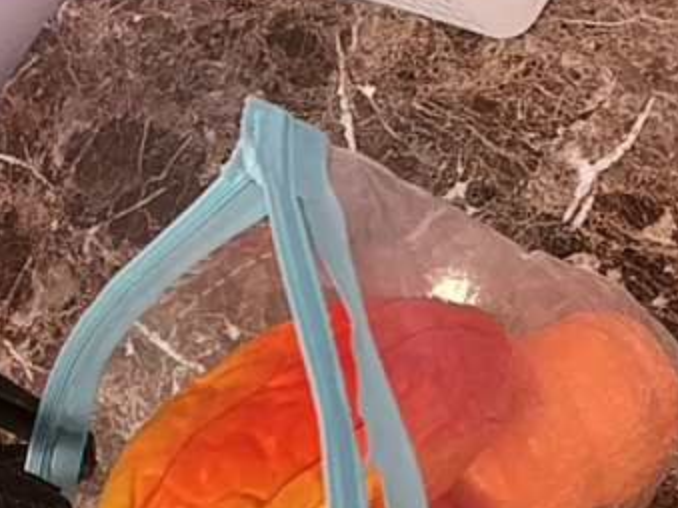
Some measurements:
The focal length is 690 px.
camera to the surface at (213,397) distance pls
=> 132 mm
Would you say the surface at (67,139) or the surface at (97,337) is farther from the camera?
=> the surface at (67,139)
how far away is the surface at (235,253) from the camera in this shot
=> 346 mm
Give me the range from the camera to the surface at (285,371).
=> 132 mm
